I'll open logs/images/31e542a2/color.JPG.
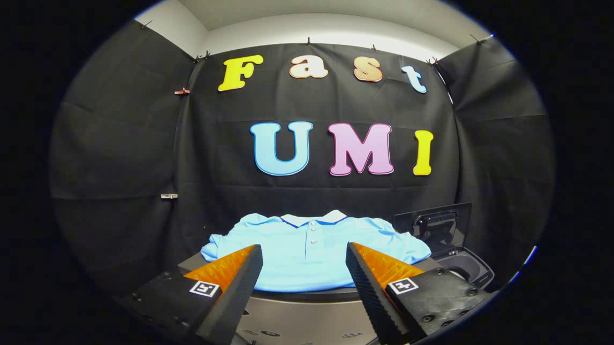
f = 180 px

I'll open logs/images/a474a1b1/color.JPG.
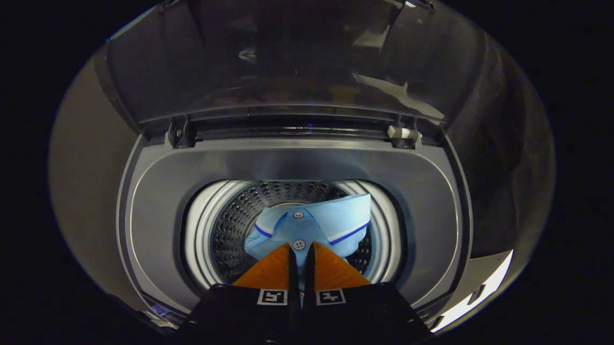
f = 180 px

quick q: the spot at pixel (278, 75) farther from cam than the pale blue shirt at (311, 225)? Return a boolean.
false
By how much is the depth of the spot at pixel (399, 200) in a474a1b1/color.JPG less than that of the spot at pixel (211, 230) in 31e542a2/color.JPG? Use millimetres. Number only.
694
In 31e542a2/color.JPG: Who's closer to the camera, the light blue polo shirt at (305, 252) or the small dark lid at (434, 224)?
light blue polo shirt
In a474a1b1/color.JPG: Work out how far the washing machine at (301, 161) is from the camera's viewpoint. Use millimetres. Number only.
171
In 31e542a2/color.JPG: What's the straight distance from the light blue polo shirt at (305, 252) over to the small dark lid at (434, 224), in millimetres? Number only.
474
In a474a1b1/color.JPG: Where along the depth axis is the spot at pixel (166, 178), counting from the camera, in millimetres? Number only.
148
